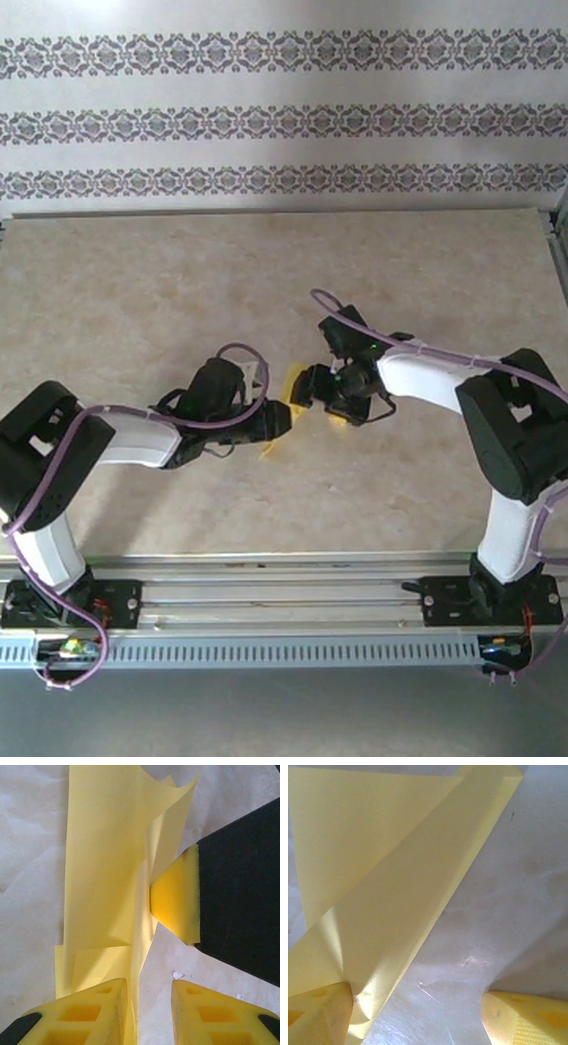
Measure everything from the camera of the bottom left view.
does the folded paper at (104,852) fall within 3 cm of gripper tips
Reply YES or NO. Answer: NO
